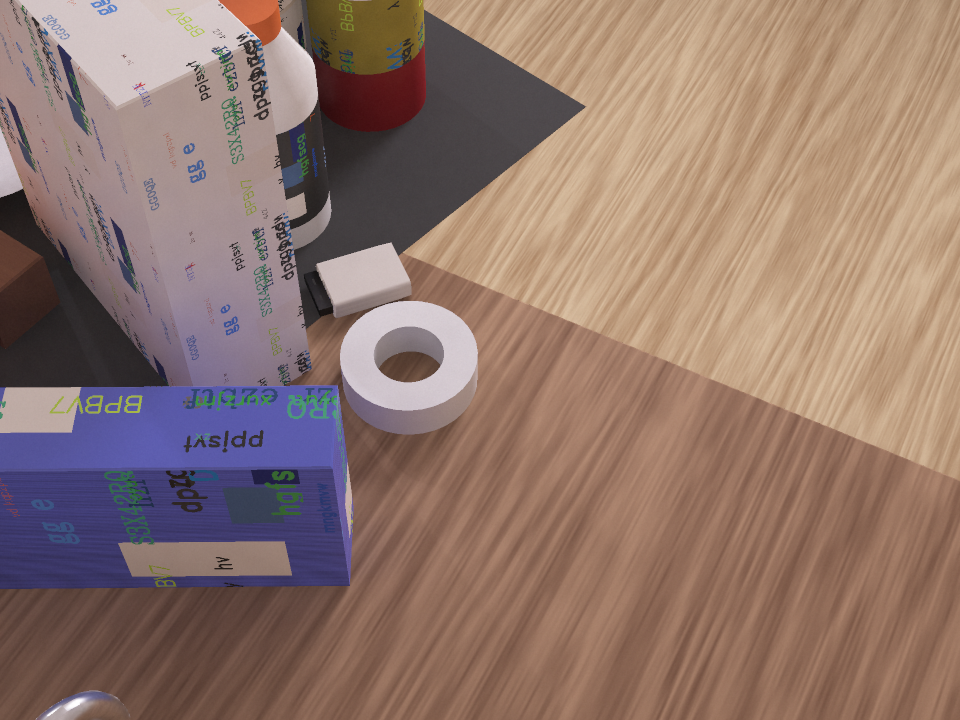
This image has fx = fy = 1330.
Query: i need the depth for the plug near <358, 281>
A rough figure will do.
Result: roughly 64 cm
Query: Hey, which is nearer the camera, the spot at pixel <306, 176> or the spot at pixel <143, 451>?
Result: the spot at pixel <143, 451>
Query: The box near <159, 178> — depth? A rough figure will do.
Result: roughly 48 cm
Query: The spot at pixel <333, 26> is less than 200 cm from camera, true? Return a boolean.
Result: true
